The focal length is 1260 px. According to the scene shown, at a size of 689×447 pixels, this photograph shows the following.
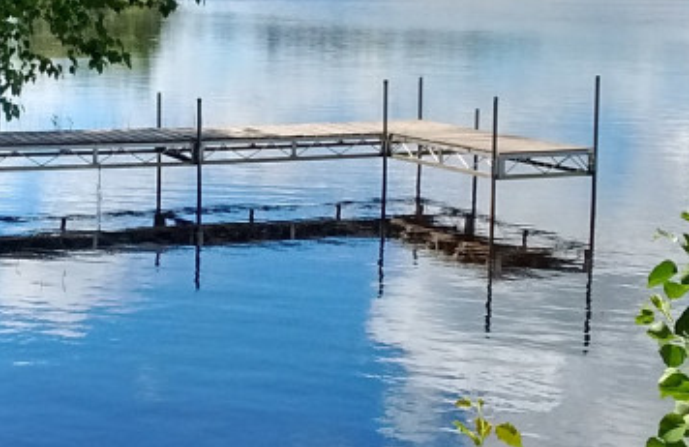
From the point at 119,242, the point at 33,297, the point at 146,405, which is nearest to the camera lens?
the point at 146,405

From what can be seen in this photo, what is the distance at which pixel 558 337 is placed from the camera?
20.7 metres

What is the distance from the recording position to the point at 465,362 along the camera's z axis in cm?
1908

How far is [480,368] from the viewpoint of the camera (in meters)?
18.8

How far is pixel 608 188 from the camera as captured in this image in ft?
111

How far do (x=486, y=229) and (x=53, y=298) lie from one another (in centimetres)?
1170

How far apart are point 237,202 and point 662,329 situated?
2856cm

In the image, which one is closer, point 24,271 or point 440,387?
point 440,387

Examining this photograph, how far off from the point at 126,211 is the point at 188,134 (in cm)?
238

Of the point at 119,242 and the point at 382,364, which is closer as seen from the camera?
the point at 382,364

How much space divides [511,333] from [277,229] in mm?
8876

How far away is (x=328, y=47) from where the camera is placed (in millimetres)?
78879

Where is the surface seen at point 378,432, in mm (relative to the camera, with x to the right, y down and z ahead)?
(394, 2531, 15713)

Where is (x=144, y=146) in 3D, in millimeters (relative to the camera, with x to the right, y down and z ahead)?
(-4771, -1836, 29809)

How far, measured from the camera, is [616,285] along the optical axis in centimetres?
2457

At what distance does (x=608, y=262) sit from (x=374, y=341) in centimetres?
803

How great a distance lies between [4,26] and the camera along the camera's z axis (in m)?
8.43

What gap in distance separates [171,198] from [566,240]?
9.83 meters

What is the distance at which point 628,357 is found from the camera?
19550mm

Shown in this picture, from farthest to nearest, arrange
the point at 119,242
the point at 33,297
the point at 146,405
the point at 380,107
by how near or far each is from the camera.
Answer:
1. the point at 380,107
2. the point at 119,242
3. the point at 33,297
4. the point at 146,405

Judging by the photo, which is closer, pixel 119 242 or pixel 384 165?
pixel 119 242

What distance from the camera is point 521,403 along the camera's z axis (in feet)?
55.9

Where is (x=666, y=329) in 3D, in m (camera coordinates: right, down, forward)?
(0.77, 0.25, 3.14)
